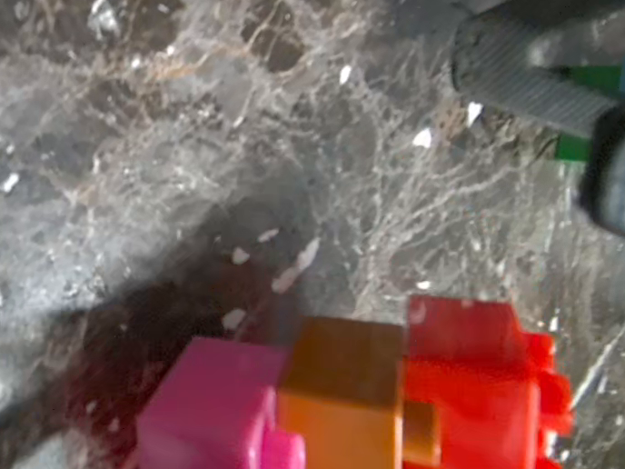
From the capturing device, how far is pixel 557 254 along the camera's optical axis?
0.28 meters

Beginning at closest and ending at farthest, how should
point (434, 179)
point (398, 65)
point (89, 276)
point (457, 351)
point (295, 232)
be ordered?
1. point (89, 276)
2. point (457, 351)
3. point (295, 232)
4. point (398, 65)
5. point (434, 179)

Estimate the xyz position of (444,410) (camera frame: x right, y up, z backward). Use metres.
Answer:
(0.020, -0.028, -0.123)

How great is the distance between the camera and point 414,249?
197 millimetres

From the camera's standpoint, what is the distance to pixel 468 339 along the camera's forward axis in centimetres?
13.2

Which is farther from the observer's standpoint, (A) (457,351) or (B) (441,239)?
(B) (441,239)

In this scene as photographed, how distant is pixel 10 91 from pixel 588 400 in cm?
31.0

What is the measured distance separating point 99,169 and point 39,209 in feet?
0.04

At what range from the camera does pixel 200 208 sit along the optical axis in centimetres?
12.5

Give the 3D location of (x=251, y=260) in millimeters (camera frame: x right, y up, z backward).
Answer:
(-14, -5, -140)

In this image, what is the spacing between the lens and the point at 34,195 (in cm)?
9.3

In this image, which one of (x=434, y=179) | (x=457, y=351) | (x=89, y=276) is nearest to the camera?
(x=89, y=276)

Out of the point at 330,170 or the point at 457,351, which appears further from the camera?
the point at 330,170

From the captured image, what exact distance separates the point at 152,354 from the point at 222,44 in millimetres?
60

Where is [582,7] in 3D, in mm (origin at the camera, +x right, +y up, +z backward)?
(51, 44, -153)

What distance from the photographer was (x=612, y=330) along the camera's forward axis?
1.156ft

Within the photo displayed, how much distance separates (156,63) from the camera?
0.11 metres

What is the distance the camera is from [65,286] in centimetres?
10.1

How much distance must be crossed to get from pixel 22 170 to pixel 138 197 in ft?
0.08

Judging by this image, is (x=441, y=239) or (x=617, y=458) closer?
(x=441, y=239)

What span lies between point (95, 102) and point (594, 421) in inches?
12.25

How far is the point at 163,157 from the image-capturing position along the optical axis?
4.52 inches

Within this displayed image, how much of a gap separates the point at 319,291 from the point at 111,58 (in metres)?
0.08
